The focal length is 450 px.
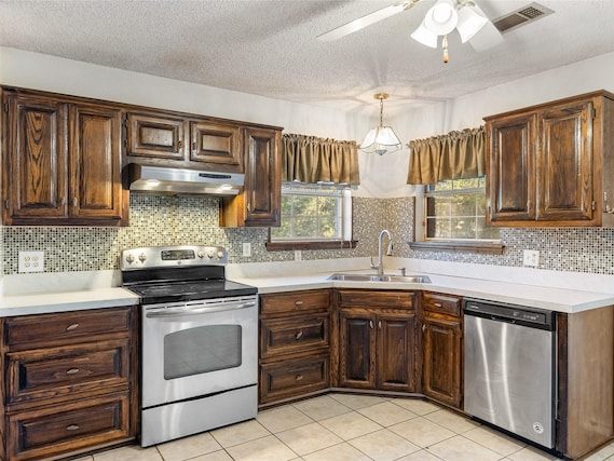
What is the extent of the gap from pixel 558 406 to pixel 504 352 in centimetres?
40

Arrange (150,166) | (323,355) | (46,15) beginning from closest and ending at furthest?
(46,15) → (150,166) → (323,355)

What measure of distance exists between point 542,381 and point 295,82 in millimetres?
2698

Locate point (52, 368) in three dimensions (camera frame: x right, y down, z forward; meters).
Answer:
(-1.43, 0.78, 2.55)

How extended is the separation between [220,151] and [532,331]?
7.94ft

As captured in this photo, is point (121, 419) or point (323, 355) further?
point (323, 355)

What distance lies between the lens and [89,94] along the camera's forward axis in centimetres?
318

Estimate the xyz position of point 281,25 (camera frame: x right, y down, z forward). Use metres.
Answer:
(-0.15, -1.17, 2.55)

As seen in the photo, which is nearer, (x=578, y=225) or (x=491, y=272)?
(x=578, y=225)

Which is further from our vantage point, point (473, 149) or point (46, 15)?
point (473, 149)

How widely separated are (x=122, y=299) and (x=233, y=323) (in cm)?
72

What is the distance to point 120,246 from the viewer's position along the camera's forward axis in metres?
3.26

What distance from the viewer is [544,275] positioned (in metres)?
3.19

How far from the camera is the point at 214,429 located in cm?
295

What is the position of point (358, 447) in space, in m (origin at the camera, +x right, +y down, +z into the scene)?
(0.31, 1.31, 2.70)

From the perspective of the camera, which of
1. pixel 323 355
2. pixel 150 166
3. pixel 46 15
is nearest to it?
pixel 46 15

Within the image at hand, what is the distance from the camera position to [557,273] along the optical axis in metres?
3.11

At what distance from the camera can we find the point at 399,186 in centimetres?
442

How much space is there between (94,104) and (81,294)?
122cm

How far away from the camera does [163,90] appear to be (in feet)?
11.4

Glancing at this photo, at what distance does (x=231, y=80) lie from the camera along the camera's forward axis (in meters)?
3.50

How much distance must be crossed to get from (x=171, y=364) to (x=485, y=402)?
2038mm

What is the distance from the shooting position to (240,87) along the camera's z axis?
3.69 meters
